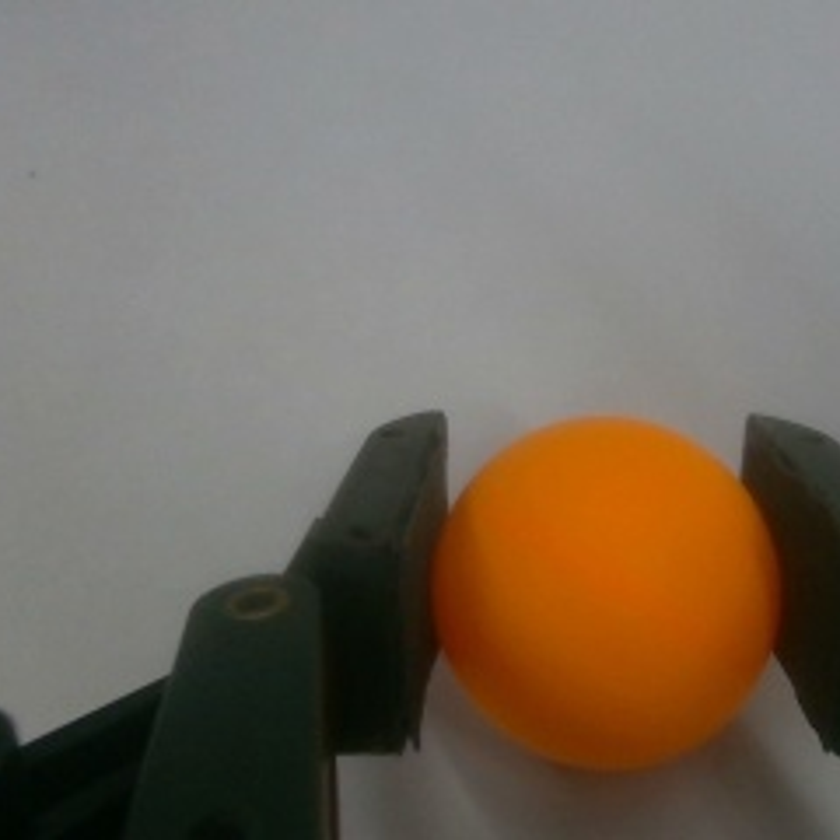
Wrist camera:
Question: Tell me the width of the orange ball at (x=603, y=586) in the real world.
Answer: around 3 cm

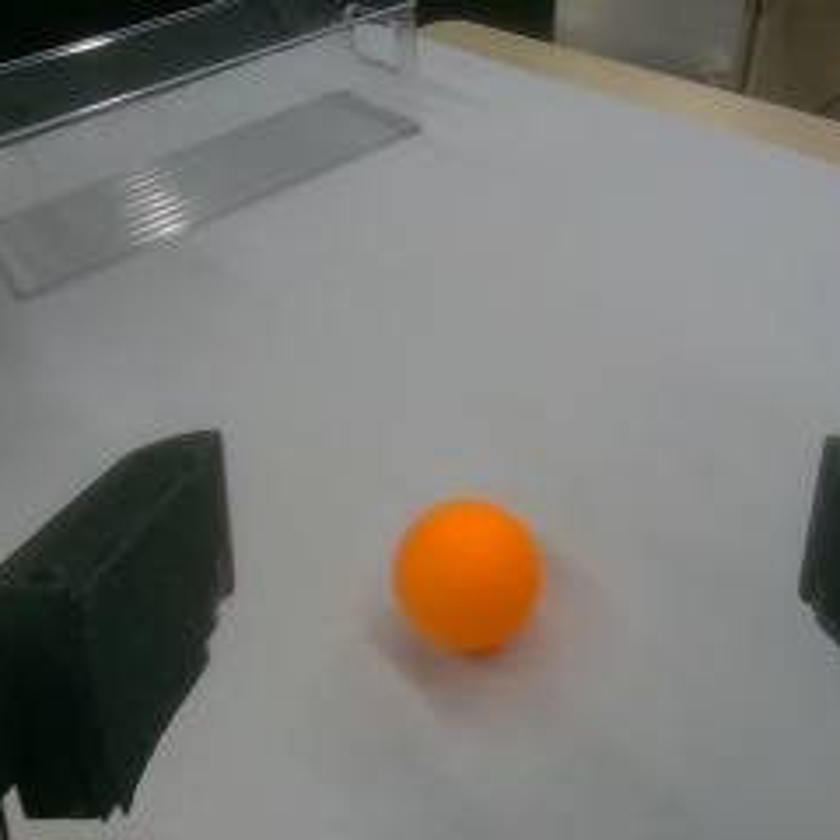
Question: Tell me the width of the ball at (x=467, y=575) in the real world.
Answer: around 4 cm

